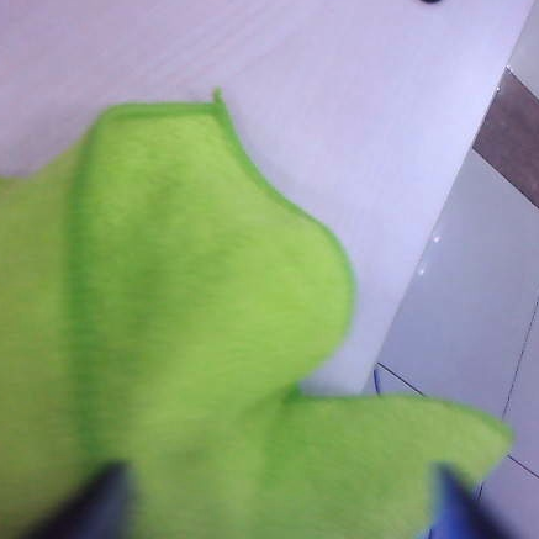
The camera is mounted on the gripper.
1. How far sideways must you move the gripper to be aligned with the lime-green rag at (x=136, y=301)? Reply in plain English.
The off-center distance of the lime-green rag at (x=136, y=301) from the gripper centerline is 5.1 centimetres to the left.
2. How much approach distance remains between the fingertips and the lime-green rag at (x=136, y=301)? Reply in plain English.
The axial distance from the jaws to the lime-green rag at (x=136, y=301) is 7.4 centimetres.
